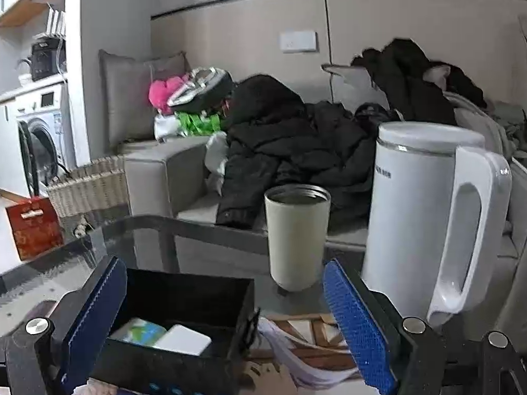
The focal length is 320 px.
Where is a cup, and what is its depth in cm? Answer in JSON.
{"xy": [297, 239], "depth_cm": 38.1}
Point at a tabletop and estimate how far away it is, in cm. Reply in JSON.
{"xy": [159, 231], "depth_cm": 67.6}
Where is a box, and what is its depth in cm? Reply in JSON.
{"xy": [177, 379], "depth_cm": 22.8}
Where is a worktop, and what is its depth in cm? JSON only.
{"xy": [127, 236], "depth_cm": 66.1}
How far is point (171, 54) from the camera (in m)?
1.713
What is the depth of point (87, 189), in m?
1.155
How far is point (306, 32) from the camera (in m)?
1.318
